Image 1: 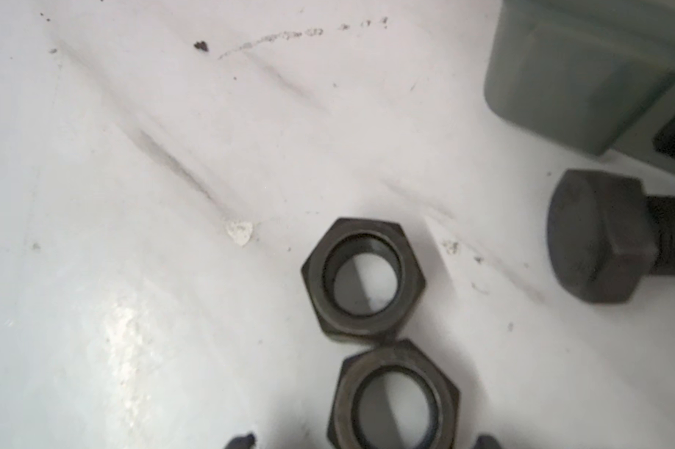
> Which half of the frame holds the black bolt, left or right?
right
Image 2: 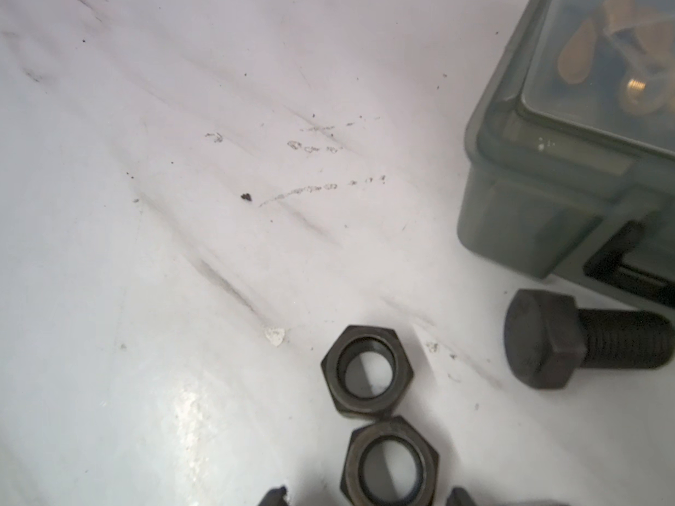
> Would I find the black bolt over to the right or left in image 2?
right
